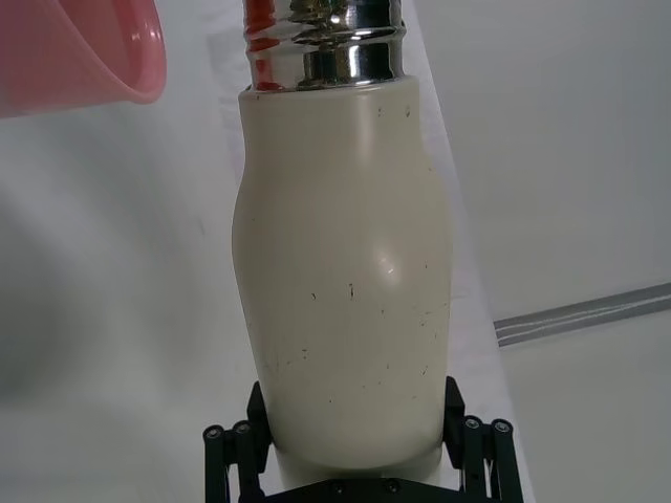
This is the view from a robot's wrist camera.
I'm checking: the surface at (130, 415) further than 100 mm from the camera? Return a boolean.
True

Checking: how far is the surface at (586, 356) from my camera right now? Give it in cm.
The camera is 74.8 cm from the surface at (586, 356).

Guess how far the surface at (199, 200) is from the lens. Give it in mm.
Maybe 400 mm.

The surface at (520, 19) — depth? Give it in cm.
69.4 cm or so.

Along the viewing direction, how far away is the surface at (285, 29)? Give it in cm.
It's roughly 9.4 cm from the lens.

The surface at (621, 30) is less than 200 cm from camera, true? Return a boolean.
True

